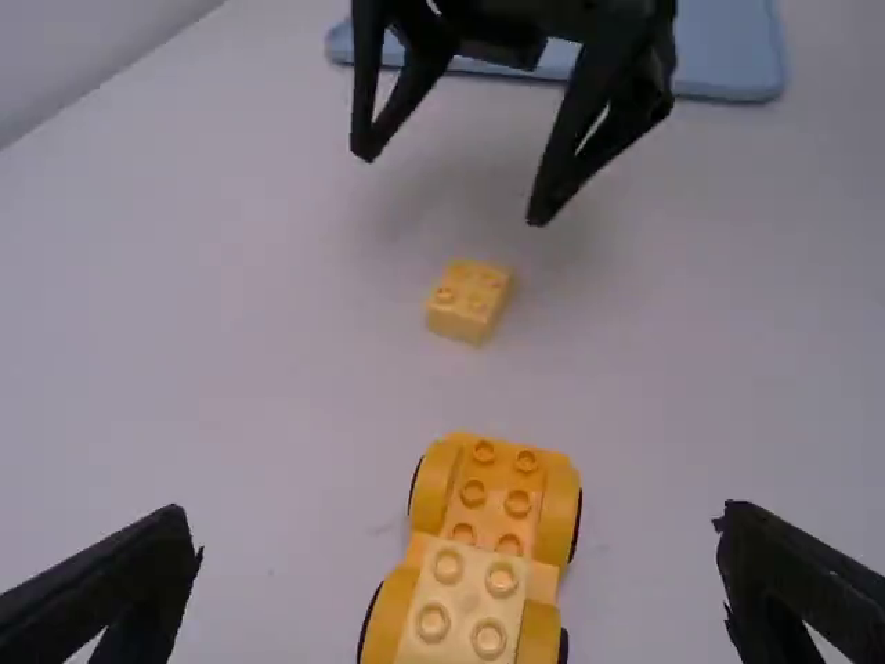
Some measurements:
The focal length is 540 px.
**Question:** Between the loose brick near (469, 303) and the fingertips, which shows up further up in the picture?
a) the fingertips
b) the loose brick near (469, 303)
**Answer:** b

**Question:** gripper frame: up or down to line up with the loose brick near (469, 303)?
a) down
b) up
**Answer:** a

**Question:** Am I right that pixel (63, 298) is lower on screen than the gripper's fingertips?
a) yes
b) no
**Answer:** b

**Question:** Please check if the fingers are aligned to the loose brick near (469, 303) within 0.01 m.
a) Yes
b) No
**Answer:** b

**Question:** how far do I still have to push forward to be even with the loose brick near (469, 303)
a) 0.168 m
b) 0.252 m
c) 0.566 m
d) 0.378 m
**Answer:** a

